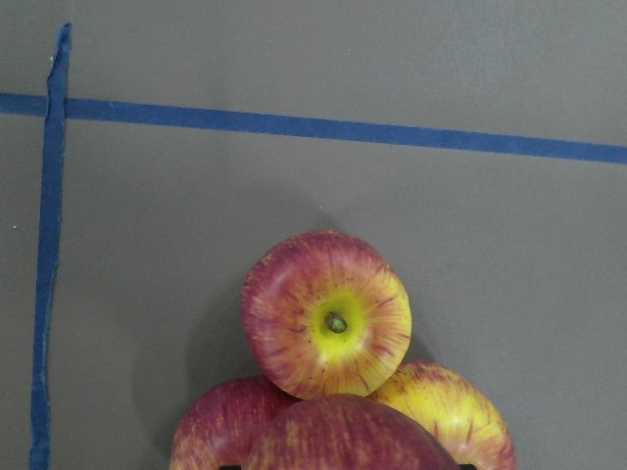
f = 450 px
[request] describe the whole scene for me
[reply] Four red and yellow apples are bunched together at the bottom of the view, with the lowest ones cut off by the frame. They're on a plain grey surface with two strips of blue tape that cross near the upper left.
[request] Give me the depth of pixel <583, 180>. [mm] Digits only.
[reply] 236
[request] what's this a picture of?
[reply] A group of four red and yellow apples on a grey surface marked with blue tape, seen from above.
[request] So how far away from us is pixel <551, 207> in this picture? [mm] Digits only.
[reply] 234
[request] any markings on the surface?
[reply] Yes, two strips of blue tape that cross at the upper left.
